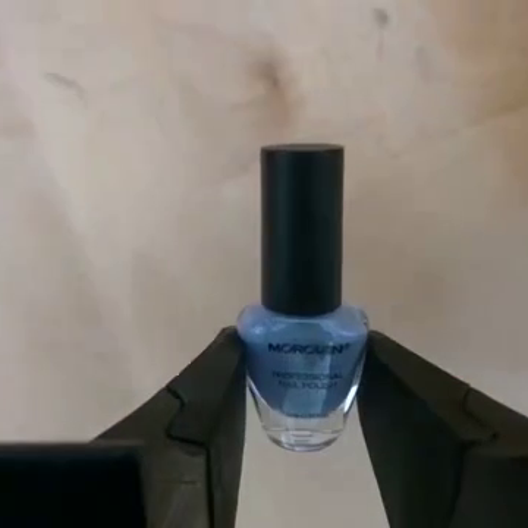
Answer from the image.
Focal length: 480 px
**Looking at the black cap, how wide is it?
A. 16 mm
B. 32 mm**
A

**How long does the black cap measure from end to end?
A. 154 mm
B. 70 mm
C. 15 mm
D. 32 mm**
D

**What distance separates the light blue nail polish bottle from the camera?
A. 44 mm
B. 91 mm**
B

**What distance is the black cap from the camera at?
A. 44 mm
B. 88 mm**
B

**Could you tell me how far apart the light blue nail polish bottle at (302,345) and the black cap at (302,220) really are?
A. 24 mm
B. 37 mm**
A

